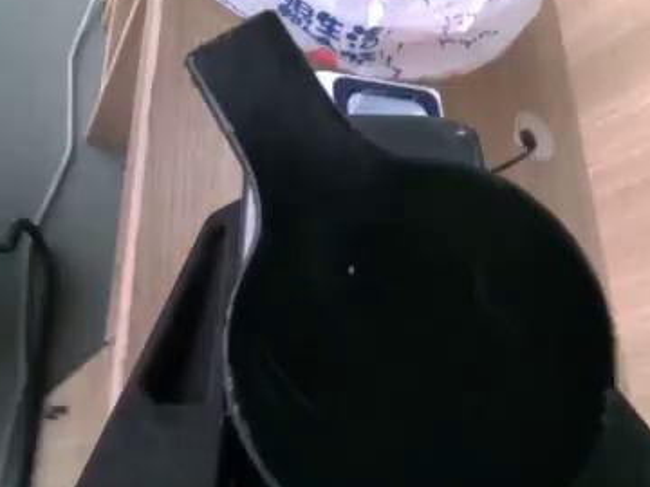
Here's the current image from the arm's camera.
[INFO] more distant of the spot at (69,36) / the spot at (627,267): the spot at (69,36)
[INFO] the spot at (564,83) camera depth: 0.694 m
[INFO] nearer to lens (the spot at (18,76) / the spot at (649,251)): the spot at (649,251)
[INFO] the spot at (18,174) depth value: 1.028 m
